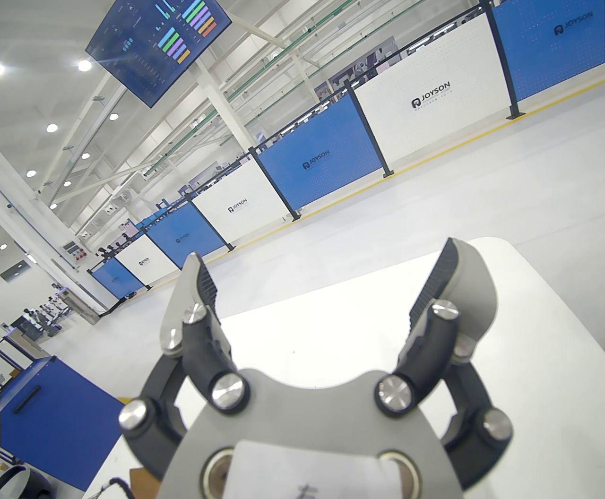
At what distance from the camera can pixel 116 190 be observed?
5152mm

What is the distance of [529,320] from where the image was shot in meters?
0.314

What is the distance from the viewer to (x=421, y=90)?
2.461 metres

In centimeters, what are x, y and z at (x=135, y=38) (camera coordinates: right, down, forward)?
(-199.0, -224.2, 233.5)

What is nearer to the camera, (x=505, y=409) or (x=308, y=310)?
(x=505, y=409)

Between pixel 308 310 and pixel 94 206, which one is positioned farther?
pixel 94 206

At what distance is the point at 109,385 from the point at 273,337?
297.8 centimetres

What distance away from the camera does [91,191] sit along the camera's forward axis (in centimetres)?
509.4

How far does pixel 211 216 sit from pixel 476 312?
4215mm

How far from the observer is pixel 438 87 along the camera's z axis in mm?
2412

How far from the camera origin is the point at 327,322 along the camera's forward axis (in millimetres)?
520

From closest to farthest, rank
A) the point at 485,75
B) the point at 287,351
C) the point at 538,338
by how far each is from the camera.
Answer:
the point at 538,338 < the point at 287,351 < the point at 485,75

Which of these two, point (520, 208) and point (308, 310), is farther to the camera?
point (520, 208)

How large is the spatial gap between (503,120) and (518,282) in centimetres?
312.0

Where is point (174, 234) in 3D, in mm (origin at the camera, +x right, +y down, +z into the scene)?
(-2572, -39, 4227)

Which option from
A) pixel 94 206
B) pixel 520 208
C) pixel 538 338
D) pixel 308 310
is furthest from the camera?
pixel 94 206

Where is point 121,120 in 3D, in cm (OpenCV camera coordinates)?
(-391.2, -240.9, 441.6)

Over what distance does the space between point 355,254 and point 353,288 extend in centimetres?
138.9

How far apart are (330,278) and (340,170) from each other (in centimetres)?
181.9

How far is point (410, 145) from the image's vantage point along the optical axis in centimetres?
280.3

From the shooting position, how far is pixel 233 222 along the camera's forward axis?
3900mm

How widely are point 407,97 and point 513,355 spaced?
9.678 feet

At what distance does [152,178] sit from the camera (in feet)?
17.150
